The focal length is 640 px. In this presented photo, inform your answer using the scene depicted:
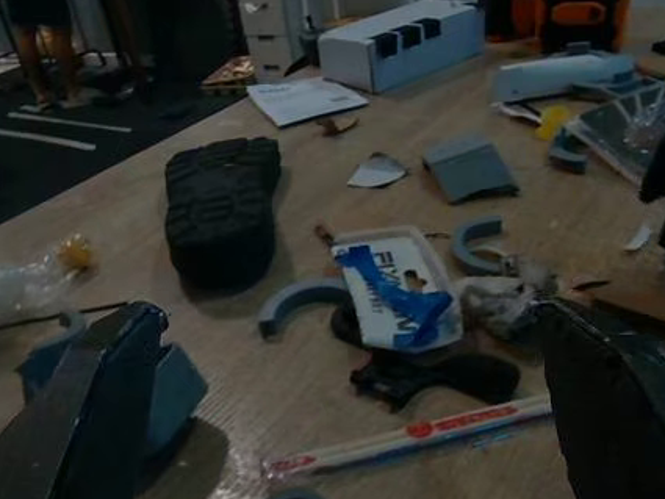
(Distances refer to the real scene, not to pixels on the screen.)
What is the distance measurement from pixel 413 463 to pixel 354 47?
0.53 metres

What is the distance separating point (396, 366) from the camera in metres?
0.31

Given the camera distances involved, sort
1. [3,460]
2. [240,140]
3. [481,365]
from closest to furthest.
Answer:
[3,460], [481,365], [240,140]

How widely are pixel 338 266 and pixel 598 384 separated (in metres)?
0.30

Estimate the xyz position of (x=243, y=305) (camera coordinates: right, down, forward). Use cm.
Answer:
(-5.4, 3.4, 38.1)

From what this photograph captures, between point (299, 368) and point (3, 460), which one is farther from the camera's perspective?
point (299, 368)

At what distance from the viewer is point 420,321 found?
32.5 cm

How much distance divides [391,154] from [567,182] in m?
0.15

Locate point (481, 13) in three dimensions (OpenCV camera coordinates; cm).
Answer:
(17.0, -27.1, 72.6)

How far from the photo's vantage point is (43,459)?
2.72 inches

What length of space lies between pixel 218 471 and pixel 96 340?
204 mm

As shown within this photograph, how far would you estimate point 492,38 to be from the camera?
2.536 ft

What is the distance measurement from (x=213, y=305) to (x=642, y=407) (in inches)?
12.83

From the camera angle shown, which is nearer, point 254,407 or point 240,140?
point 254,407

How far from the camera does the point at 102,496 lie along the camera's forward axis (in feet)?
0.26

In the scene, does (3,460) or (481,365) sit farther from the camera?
(481,365)

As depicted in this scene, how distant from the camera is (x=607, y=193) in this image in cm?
42.4

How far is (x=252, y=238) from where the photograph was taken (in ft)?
1.29

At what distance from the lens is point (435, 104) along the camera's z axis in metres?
0.62

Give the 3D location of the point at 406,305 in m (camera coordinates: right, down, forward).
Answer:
(0.038, 0.029, 0.336)

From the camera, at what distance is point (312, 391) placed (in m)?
0.31

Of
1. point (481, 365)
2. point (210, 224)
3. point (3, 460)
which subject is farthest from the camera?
point (210, 224)

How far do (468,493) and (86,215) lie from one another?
15.73 inches
